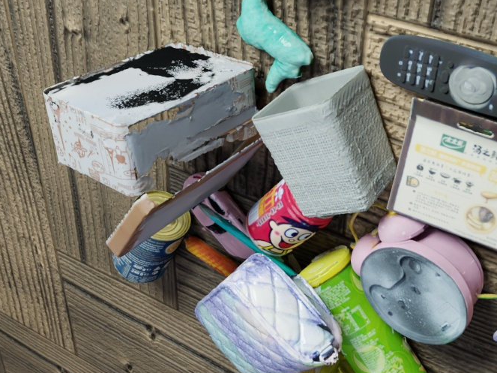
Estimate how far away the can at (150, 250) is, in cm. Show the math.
Edges: (171, 193), (130, 281)
Actual span ≈ 12.5 cm
Span in pixels = √((171 − 130)² + (281 − 193)²) = 97 px
Focal length ≈ 690 px
Depth = focal length × actual span ÷ span in pixels = 690 × 12.5 ÷ 97 = 88.9 cm
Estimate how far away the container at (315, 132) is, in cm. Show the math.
Edges: (305, 80), (349, 213)
Actual span ≈ 13.3 cm
Span in pixels = √((349 − 305)² + (213 − 80)²) = 140 px
Depth = focal length × actual span ÷ span in pixels = 690 × 13.3 ÷ 140 = 65.5 cm
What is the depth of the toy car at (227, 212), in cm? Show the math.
Edges: (188, 176), (251, 255)
Actual span ≈ 12.1 cm
Span in pixels = √((251 − 188)² + (255 − 176)²) = 101 px
Depth = focal length × actual span ÷ span in pixels = 690 × 12.1 ÷ 101 = 82.7 cm
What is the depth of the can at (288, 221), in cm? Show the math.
Edges: (247, 225), (332, 217)
Actual span ≈ 9.1 cm
Span in pixels = √((332 − 247)² + (225 − 217)²) = 85 px
Depth = focal length × actual span ÷ span in pixels = 690 × 9.1 ÷ 85 = 73.9 cm
